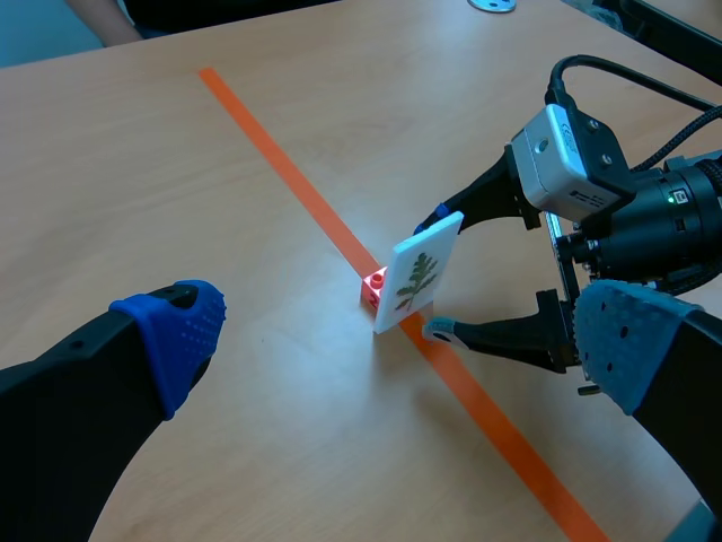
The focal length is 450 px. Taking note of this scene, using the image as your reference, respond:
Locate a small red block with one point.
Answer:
(372, 289)

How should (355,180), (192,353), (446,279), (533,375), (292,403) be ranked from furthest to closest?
(355,180) → (446,279) → (533,375) → (292,403) → (192,353)

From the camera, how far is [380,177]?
41.2 centimetres

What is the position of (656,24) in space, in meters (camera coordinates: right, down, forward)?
(0.469, -0.412, 0.707)

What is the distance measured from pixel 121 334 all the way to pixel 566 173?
0.18m

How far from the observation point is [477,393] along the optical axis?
30.1cm

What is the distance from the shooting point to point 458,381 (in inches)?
12.01

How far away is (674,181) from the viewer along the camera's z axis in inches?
8.47

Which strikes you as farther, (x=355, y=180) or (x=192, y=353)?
(x=355, y=180)

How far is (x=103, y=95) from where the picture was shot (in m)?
0.45

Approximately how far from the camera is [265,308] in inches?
12.81

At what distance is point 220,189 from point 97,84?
212 mm

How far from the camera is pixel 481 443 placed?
282 mm

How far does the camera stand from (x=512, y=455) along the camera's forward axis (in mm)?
279

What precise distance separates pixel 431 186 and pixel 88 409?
1.213 ft

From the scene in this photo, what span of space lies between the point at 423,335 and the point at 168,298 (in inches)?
9.01

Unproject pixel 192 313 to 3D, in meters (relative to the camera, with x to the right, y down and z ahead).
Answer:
(-0.039, 0.008, 0.099)

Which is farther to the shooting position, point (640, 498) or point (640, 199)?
point (640, 498)
